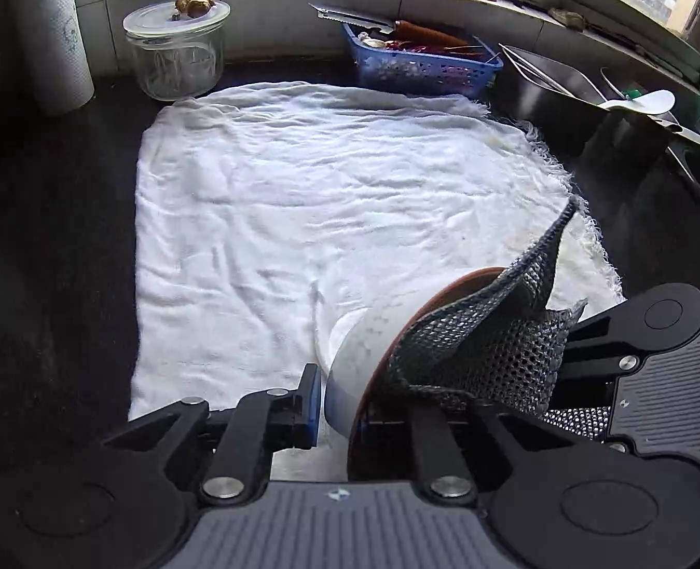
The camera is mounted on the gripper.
Tell me how far into the scene pixel x=146, y=42 sits, measured from the camera. Tell me briefly.
=> I'd estimate 25.0 cm.
What depth would a depth sensor at the camera report for pixel x=476, y=409? Tell me briefly.
=> The depth is 9.1 cm.
Pixel x=304, y=152 vs pixel x=95, y=304, which is nearer the lens? Tell me briefly.
=> Pixel x=95, y=304.
Guess how far pixel x=183, y=420 is from the lens. Tell me briefly.
=> 8.2 cm.
Find which of pixel x=76, y=408 and pixel x=168, y=274 lies farther from the camera. Tell me briefly.
=> Pixel x=168, y=274 is the more distant one.
